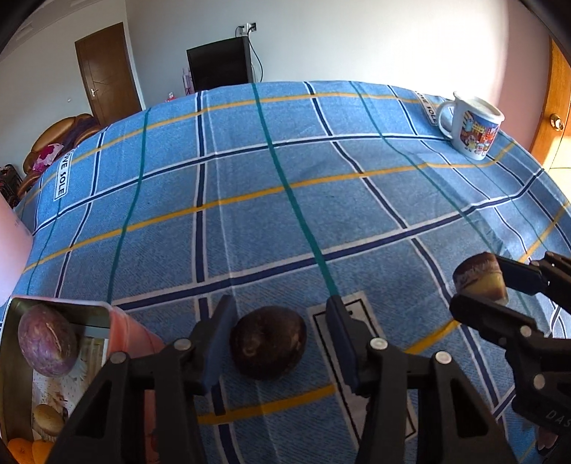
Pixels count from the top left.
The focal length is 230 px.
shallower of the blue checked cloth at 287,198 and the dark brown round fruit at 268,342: The dark brown round fruit.
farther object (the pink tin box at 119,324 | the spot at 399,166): The spot at 399,166.
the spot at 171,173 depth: 0.220 meters.
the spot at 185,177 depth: 0.216 meters.
